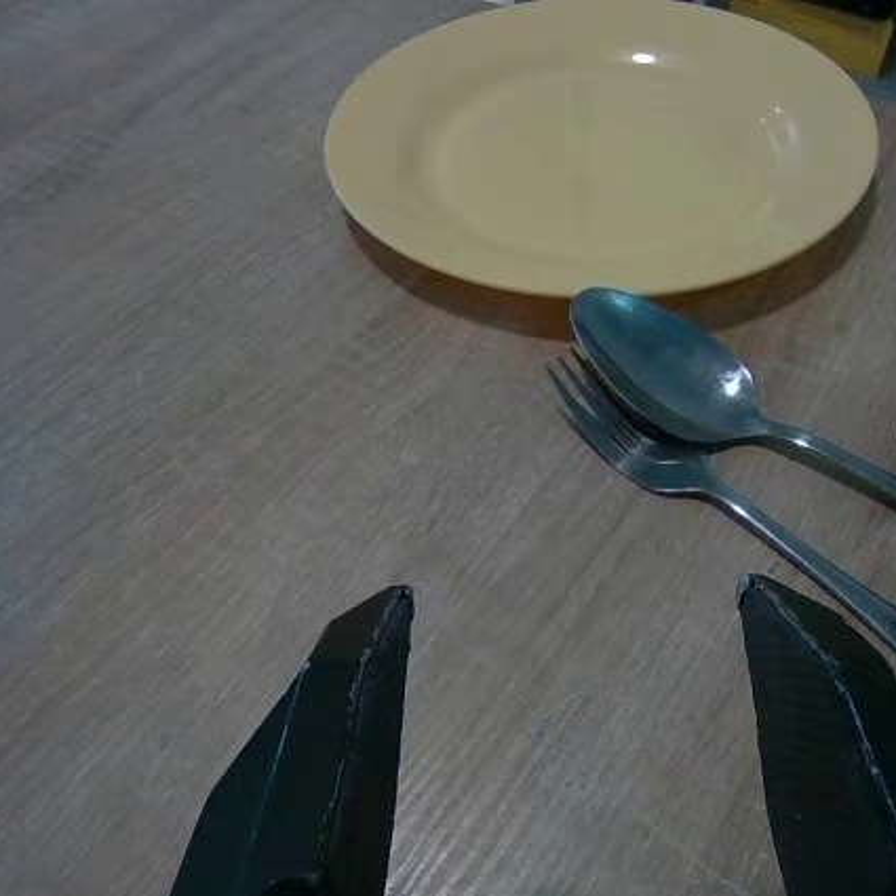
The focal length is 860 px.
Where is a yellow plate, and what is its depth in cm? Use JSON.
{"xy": [551, 146], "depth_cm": 33.4}
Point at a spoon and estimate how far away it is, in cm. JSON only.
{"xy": [673, 374], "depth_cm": 24.4}
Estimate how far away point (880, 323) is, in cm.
26.8
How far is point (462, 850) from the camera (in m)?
0.180
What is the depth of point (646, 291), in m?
0.269
